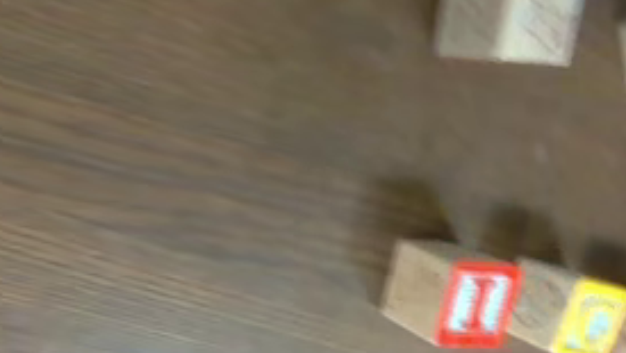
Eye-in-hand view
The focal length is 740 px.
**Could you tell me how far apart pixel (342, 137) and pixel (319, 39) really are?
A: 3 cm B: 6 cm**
A: 3 cm

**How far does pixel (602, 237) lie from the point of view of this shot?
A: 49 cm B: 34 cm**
B: 34 cm

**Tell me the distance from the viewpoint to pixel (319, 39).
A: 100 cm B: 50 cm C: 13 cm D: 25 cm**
D: 25 cm

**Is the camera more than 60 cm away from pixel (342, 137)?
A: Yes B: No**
B: No

